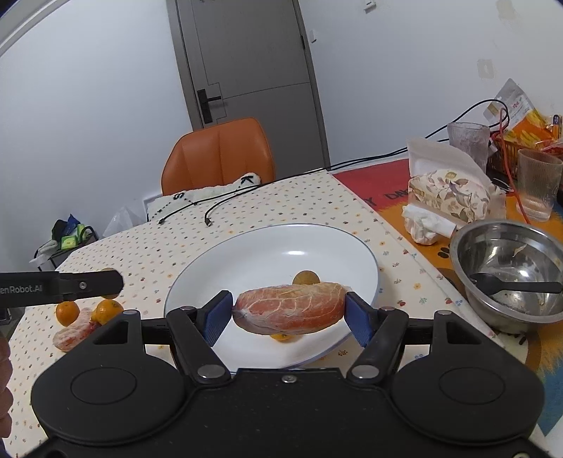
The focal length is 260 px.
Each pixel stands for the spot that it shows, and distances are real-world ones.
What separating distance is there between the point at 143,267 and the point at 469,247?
1.475 feet

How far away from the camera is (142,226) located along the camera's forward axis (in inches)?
21.94

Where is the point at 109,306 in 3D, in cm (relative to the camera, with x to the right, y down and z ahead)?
(-21.3, 8.7, 24.8)

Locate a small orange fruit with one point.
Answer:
(282, 336)

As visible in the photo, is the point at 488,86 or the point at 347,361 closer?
the point at 347,361

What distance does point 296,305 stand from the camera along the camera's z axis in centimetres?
12.4

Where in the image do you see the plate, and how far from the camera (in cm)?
(246, 261), 31.1 cm

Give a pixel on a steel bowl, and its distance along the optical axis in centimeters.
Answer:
(510, 271), 19.4 centimeters

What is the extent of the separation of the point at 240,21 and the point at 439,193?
1.75 m

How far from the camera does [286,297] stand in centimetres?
12.7

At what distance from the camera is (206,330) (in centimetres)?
9.5

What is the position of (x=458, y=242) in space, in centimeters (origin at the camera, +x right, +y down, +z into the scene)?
(15.9, 0.9, 21.0)

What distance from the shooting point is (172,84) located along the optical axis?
4.575ft

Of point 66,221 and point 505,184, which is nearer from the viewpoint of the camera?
point 505,184

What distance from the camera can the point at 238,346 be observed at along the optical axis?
0.21 metres

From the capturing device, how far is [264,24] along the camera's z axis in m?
1.35

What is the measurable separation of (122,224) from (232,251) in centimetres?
153.2

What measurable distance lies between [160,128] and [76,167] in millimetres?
739

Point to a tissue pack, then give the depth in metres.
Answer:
(450,197), 0.295 metres

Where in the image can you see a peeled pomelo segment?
[289,312]

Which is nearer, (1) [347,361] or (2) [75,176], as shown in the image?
(1) [347,361]

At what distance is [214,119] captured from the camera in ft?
5.13
